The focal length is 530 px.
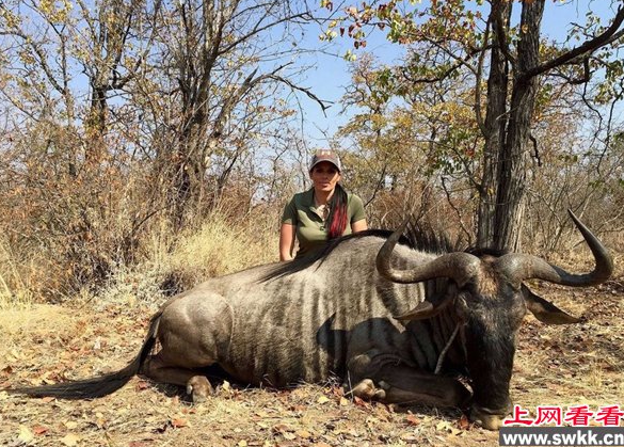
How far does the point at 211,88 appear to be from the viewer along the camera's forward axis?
9.80 m

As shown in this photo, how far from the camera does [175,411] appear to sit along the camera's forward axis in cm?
371

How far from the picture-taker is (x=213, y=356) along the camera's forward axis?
4102 millimetres

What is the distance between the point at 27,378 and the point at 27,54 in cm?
949

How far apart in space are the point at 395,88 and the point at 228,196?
418cm

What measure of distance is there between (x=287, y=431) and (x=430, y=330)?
1.27 metres

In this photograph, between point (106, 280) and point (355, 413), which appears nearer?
point (355, 413)

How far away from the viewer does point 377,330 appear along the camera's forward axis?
3.84m

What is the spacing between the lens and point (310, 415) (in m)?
3.49

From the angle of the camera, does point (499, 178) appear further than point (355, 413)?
Yes

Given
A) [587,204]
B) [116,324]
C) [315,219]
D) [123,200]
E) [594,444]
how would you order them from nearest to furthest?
1. [594,444]
2. [315,219]
3. [116,324]
4. [123,200]
5. [587,204]

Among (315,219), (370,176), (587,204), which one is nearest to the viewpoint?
(315,219)

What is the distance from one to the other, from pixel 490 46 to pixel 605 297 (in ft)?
12.7

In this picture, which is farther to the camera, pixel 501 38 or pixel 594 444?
pixel 501 38

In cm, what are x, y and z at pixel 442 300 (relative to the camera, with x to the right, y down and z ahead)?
(87, 51, 349)

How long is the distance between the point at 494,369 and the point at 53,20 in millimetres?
11101

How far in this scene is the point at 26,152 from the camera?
6931 millimetres

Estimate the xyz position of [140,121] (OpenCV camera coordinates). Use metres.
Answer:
(-2.72, -1.62, 8.30)

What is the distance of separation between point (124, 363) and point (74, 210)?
2717mm

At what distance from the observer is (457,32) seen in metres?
6.76

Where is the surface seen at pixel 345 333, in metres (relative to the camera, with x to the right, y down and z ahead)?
(0.25, 0.83, 3.97)

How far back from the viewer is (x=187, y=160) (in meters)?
8.50

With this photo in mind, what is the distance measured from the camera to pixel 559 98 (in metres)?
12.4
